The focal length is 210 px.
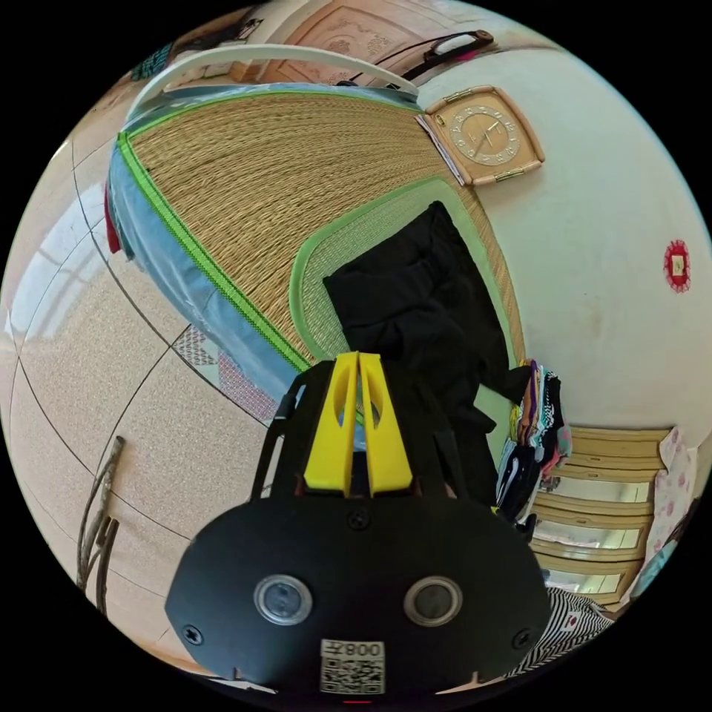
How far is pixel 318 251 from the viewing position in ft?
0.935

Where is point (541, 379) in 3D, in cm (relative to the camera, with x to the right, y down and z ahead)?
(123.7, 11.5, 109.4)

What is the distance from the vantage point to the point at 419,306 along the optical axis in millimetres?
413

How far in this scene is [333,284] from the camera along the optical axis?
0.295 m

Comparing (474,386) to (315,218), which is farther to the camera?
(474,386)

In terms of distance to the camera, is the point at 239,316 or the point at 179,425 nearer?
the point at 239,316

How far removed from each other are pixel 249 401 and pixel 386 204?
937 mm

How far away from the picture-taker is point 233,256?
21.2 cm

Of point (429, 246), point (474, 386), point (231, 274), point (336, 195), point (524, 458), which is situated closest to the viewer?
point (231, 274)

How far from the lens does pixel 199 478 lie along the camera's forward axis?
72.4cm

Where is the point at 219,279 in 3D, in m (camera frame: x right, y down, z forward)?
(-0.165, -0.098, 0.203)

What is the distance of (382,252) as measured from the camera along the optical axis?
1.188 feet

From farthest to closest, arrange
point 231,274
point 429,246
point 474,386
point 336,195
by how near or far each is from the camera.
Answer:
point 474,386
point 429,246
point 336,195
point 231,274

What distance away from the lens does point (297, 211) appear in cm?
26.2

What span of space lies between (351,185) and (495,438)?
3.892 feet

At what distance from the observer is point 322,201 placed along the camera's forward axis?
0.287m

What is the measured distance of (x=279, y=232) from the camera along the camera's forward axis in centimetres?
24.7

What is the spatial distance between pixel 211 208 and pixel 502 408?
1.316 meters

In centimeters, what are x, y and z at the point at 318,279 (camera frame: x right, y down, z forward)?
(-6.0, -12.1, 28.8)

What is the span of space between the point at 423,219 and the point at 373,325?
14.32 inches

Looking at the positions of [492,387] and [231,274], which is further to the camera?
[492,387]

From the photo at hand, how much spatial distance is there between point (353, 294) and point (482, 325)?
21.83 inches

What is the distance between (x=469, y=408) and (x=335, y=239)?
0.554m
